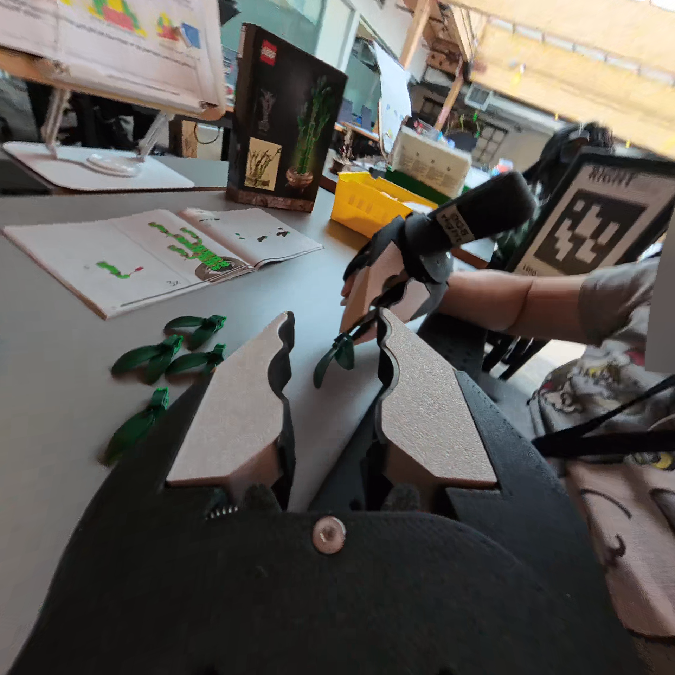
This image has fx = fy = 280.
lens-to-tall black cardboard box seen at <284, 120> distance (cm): 53.3
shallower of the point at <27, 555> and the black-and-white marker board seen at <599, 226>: point at <27, 555>
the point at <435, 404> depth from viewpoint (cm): 8.1
